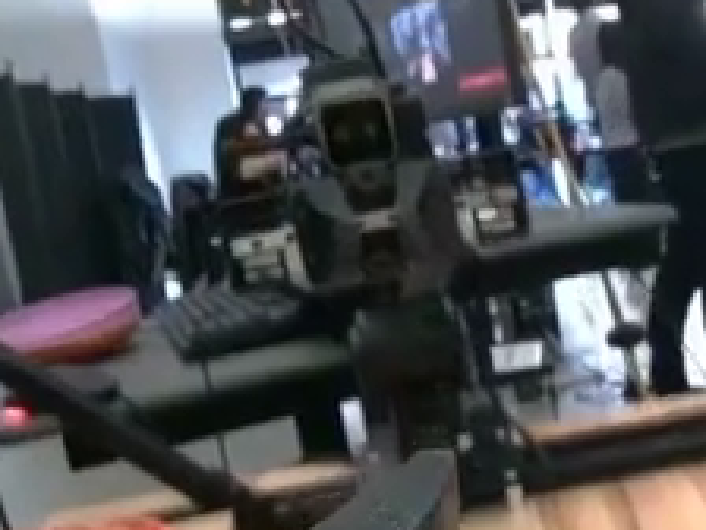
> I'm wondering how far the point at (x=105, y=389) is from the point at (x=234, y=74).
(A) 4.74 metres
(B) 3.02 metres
A
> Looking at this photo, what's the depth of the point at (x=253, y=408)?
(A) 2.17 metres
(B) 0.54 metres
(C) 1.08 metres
C
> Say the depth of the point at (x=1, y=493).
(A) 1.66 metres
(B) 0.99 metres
B
